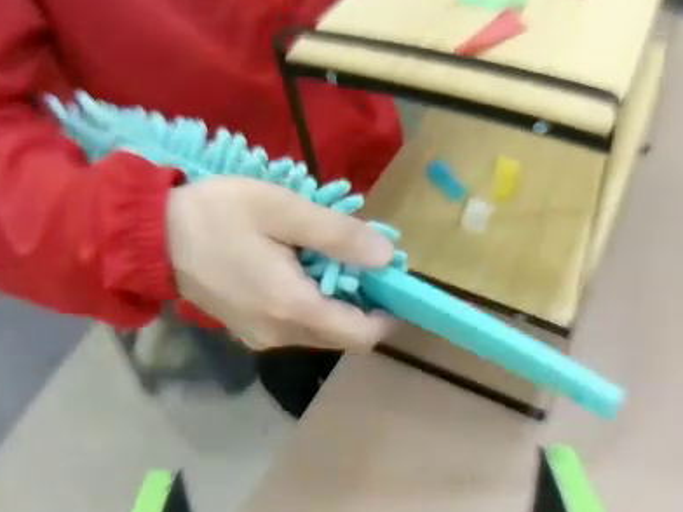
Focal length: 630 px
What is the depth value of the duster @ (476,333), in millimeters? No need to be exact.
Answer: 303
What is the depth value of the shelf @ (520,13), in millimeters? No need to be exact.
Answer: 365
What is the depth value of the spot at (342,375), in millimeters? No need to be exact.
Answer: 614
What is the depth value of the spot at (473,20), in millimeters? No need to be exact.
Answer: 366
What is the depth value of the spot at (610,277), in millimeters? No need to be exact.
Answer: 634
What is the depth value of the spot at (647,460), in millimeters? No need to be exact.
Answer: 506
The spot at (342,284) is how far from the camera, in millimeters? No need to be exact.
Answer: 321
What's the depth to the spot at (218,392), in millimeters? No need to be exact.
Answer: 1649
